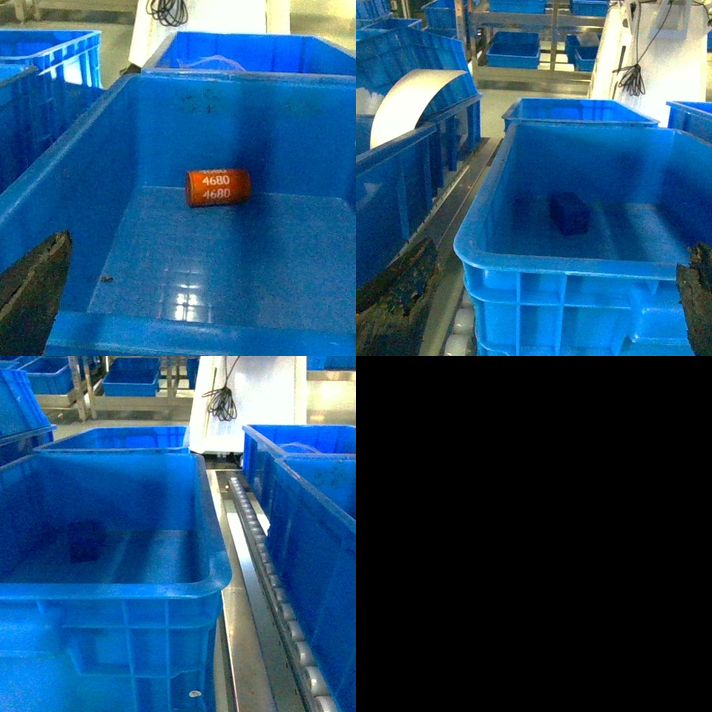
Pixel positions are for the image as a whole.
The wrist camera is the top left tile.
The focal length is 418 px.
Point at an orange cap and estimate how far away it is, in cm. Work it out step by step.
Pixel: (217, 186)
Endpoints: (185, 189), (250, 184)
Span in pixels = √((250 - 185)² + (189 - 184)²) = 65 px
Real span ≈ 8.5 cm
Depth = focal length × real span / span in pixels = 418 × 8.5 / 65 = 54.7 cm
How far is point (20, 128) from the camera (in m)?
0.533
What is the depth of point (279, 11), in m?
1.341
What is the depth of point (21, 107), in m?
0.533
